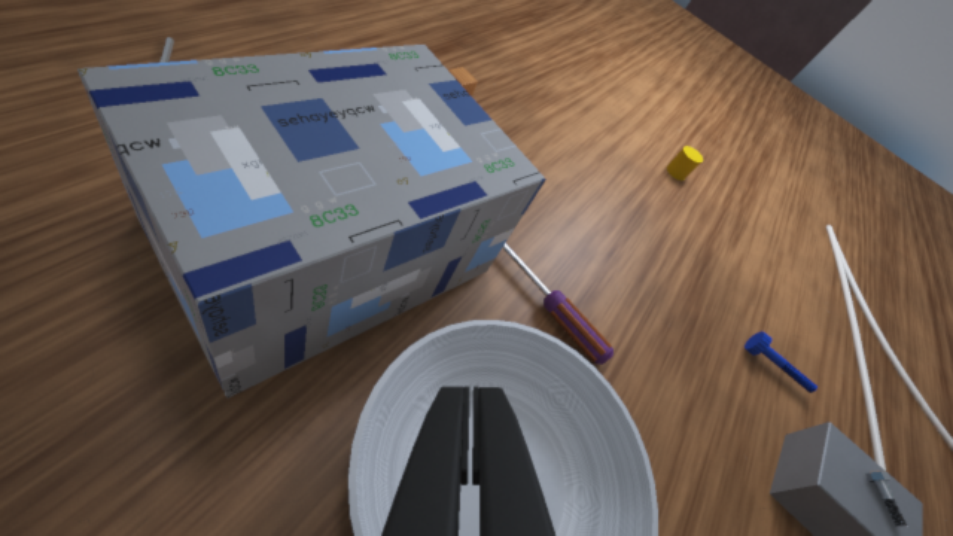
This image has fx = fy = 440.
> Tell me whether the screwdriver seen at column 569, row 317 is left or right of the end effector.
right
> Align with the driver bit seen at column 167, row 49: left or right?
left
> In a straight line, how far is the cap from the fingertips in inches?
15.9 in
> What's the left-right separation from the fingertips to the bolt seen at column 763, row 346 in inches?
right 8.7 in
